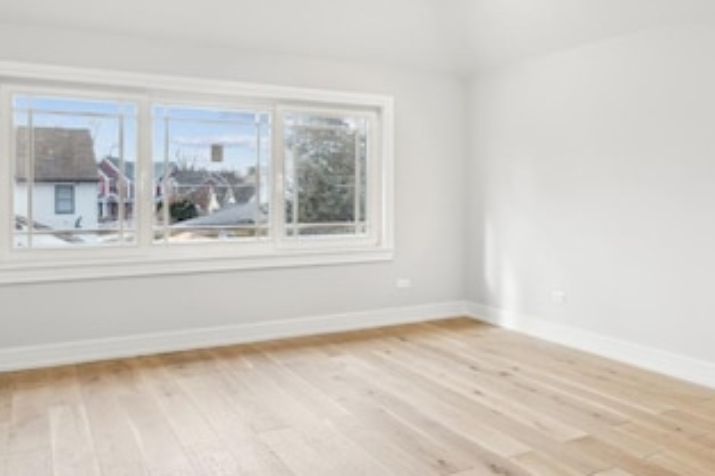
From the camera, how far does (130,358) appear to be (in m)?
4.98

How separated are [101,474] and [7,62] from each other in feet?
10.2

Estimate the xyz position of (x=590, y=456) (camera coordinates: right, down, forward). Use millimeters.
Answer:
(1150, 1062, 3009)

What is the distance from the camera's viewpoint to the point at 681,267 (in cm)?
420

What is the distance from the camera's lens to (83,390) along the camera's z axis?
4.25 m

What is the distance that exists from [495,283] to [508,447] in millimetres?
2969

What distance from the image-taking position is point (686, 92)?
412 cm

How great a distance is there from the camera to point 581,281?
16.4ft

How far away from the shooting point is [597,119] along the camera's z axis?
483 centimetres

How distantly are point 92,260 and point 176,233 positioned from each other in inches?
26.3

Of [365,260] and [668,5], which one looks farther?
[365,260]

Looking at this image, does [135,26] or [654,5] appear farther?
[135,26]

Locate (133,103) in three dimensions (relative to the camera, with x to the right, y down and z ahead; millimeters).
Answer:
(-1749, -1079, 5117)

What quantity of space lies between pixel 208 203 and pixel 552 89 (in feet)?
10.2

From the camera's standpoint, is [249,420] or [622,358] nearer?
[249,420]

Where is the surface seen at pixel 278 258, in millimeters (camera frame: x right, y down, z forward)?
(-655, 166, 5566)

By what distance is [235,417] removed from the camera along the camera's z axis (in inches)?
145

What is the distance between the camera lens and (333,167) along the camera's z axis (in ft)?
19.4

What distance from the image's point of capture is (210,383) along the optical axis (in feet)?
14.2

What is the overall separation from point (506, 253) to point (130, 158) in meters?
3.37

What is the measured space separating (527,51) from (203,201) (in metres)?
3.10

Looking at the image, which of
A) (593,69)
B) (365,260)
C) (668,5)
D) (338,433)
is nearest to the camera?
(338,433)

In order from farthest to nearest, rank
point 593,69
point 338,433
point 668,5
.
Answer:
point 593,69 → point 668,5 → point 338,433
